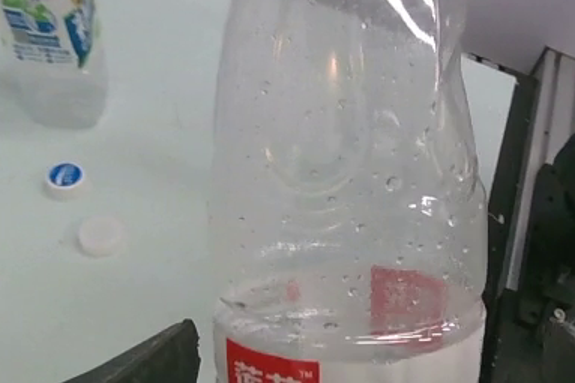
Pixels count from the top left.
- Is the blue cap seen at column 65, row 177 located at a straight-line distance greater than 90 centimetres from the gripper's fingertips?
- no
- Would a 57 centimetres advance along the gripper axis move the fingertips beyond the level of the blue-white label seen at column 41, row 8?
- yes
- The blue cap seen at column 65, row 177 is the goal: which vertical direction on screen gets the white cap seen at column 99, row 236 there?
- up
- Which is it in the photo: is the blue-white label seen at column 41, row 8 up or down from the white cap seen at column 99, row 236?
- up
